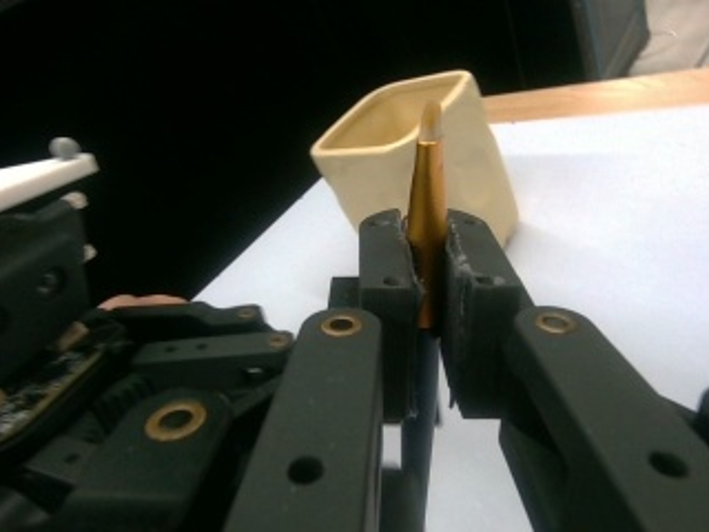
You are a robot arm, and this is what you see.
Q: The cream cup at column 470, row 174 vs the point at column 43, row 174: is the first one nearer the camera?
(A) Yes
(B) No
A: (B)
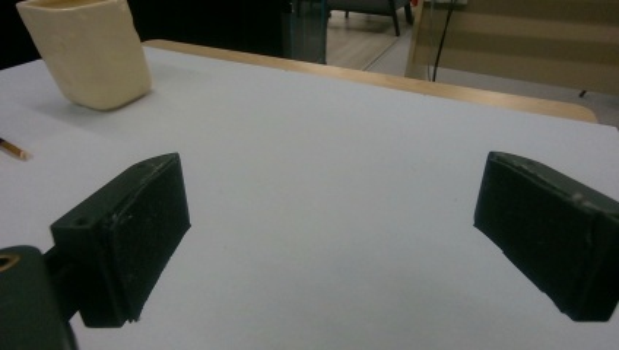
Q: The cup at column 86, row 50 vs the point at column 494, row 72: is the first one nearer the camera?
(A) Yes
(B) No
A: (A)
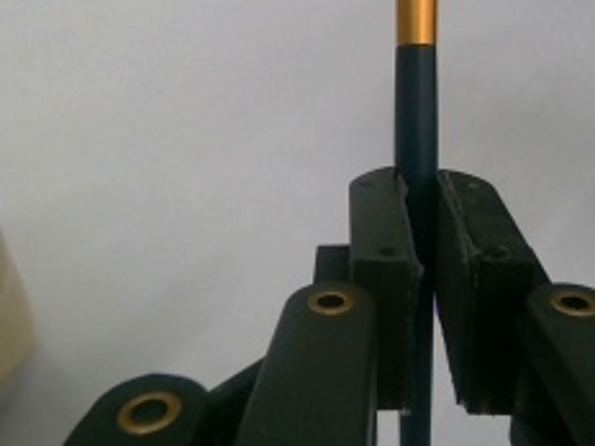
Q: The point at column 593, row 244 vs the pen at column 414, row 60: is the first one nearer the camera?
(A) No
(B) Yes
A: (A)
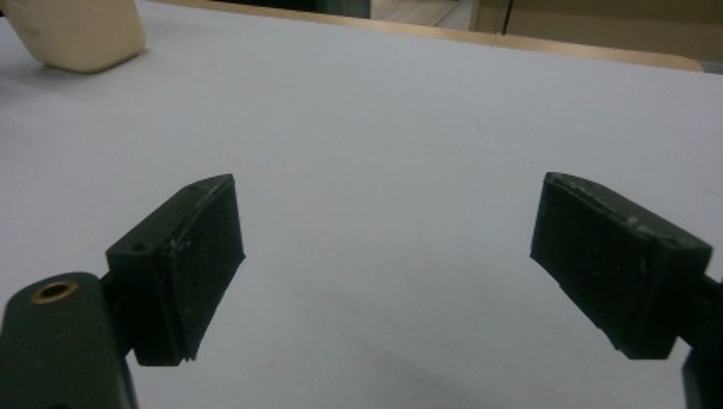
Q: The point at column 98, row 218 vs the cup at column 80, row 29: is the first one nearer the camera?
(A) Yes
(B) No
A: (A)
